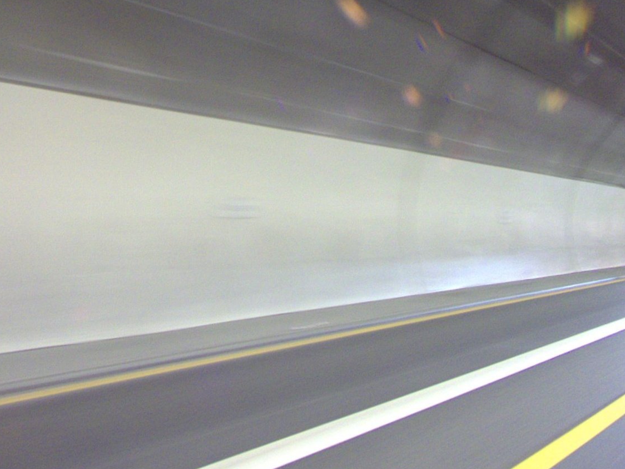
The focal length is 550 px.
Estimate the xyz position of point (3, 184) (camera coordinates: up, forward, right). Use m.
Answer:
(0.56, 5.99, -3.61)

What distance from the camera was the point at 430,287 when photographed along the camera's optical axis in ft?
41.9

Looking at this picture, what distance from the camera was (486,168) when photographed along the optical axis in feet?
48.6

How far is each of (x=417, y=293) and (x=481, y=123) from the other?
4.33m

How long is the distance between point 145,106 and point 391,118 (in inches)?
217

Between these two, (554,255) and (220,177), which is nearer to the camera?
(220,177)

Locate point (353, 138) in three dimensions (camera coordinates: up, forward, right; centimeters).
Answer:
(173, 1060, 74)

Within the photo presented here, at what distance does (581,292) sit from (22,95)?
41.3ft

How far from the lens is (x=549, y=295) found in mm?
12885

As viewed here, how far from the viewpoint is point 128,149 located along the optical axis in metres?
7.15

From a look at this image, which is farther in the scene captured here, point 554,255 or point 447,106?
point 554,255

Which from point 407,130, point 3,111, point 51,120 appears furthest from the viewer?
point 407,130

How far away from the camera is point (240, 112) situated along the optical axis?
8.38 m

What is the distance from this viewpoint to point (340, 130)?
1019 centimetres

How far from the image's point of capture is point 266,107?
28.6 feet

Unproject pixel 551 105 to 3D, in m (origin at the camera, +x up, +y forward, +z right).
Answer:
(3.24, 15.42, 6.08)

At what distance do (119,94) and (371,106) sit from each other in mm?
5192

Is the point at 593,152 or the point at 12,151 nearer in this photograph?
the point at 12,151

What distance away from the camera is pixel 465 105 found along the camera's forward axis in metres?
12.7

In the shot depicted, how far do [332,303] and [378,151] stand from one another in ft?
10.2

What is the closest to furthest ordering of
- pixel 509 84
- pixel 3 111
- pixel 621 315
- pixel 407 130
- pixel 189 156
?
pixel 3 111 → pixel 189 156 → pixel 621 315 → pixel 407 130 → pixel 509 84

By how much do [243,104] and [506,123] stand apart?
8409 millimetres

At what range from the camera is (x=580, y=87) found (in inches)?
619
